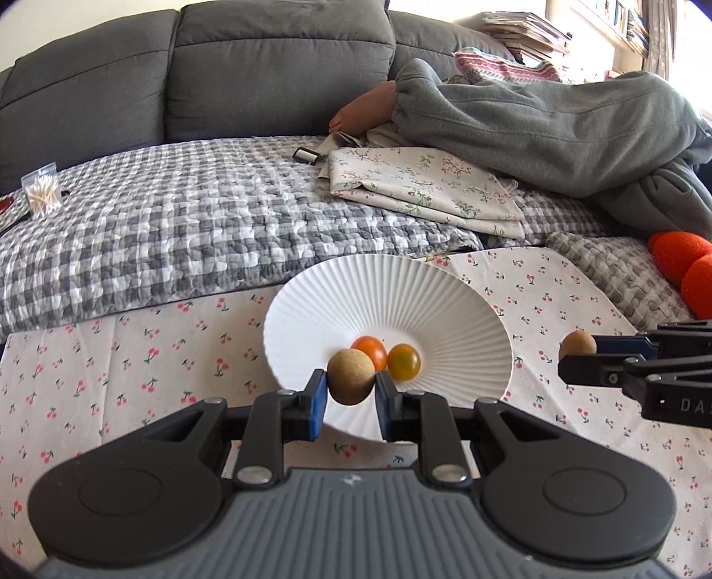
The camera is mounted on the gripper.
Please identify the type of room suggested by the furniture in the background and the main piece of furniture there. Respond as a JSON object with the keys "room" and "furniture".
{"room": "living room", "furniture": "sofa"}
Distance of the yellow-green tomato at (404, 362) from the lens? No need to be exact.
27 centimetres, roughly.
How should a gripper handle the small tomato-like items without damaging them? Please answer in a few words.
Grip gently, without squeezing.
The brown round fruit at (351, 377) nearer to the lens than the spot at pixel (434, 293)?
Yep
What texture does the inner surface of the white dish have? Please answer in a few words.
Radiating ribs or flutes.
